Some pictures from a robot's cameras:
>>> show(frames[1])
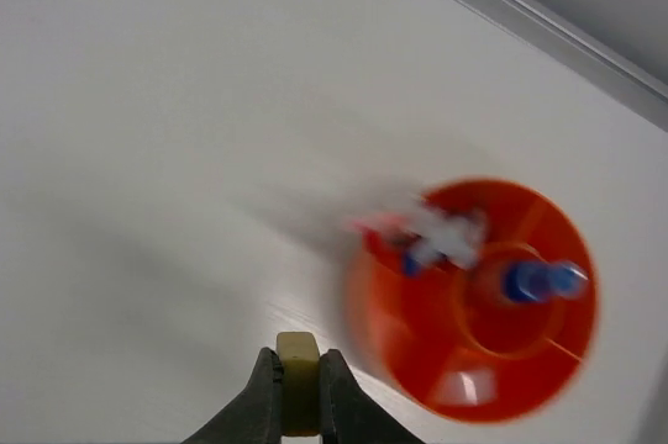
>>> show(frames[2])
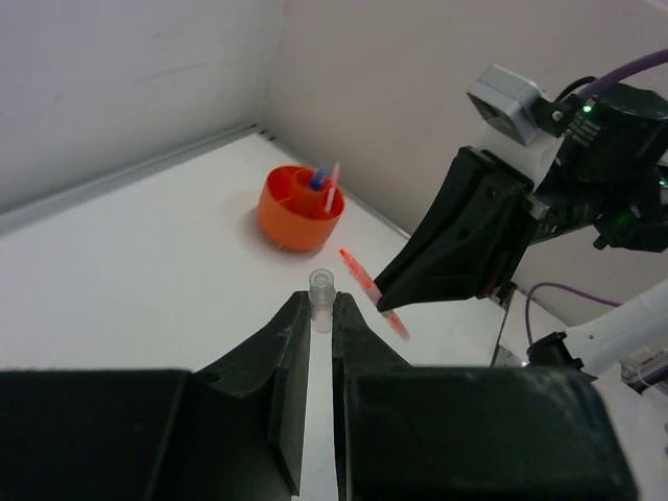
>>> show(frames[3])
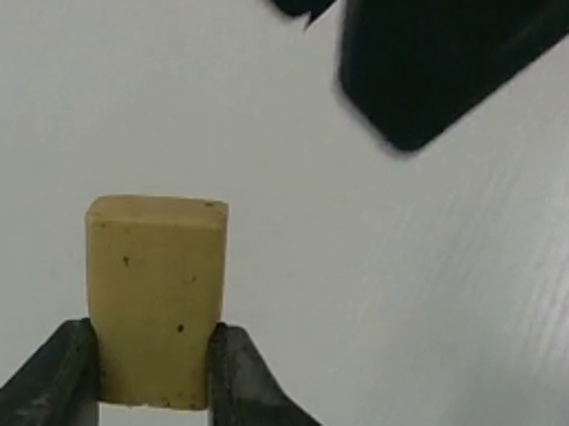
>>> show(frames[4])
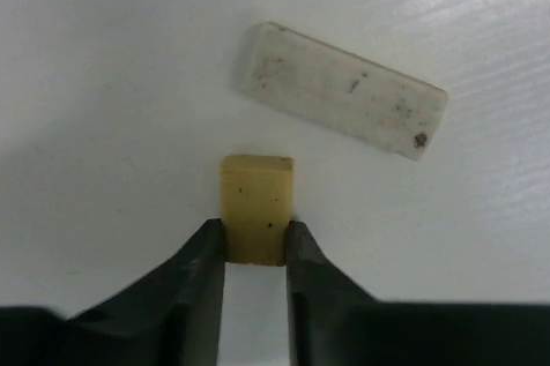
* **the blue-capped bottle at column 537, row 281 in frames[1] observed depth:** 0.236 metres
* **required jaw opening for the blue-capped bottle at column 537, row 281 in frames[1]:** 0.019 metres
